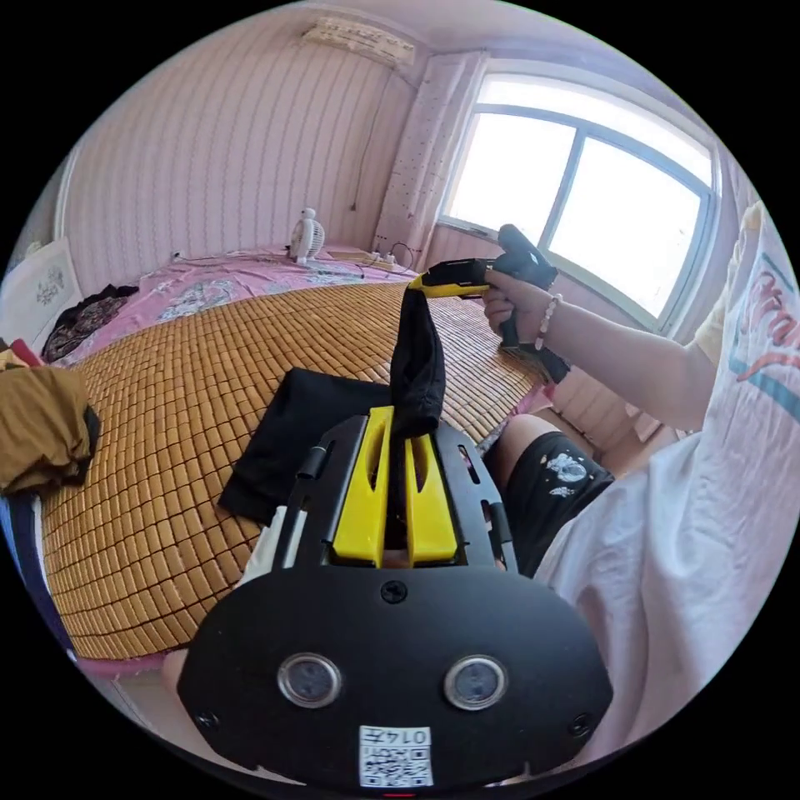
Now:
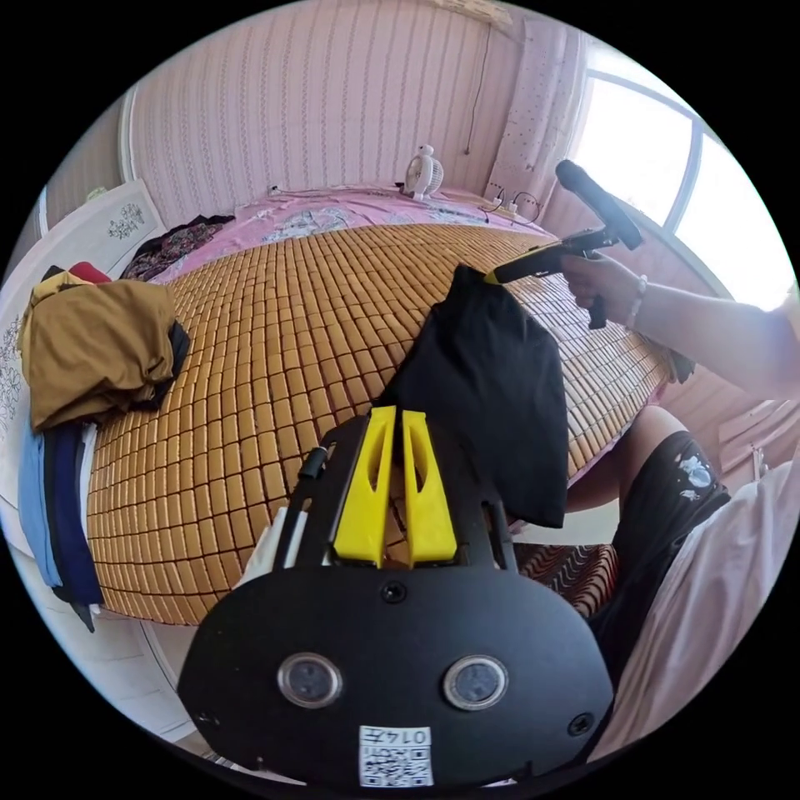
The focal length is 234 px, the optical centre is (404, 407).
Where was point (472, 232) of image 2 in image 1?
[344, 291]
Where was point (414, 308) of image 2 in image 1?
[272, 377]
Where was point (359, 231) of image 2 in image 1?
[238, 305]
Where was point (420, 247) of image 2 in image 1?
[289, 316]
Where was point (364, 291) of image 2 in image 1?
[233, 367]
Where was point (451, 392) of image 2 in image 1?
[292, 447]
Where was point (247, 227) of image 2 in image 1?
[148, 301]
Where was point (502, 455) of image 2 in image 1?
hidden
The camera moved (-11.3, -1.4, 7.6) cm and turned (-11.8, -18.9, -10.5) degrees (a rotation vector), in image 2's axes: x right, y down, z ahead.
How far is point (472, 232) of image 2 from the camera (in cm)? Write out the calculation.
Same point in image 1: (344, 291)
Lens distortion: too large to triangulate
Depth by eye: about 67.3 cm
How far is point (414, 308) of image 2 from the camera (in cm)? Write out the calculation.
Same point in image 1: (272, 377)
Lens distortion: too large to triangulate
Depth by eye: about 38.3 cm
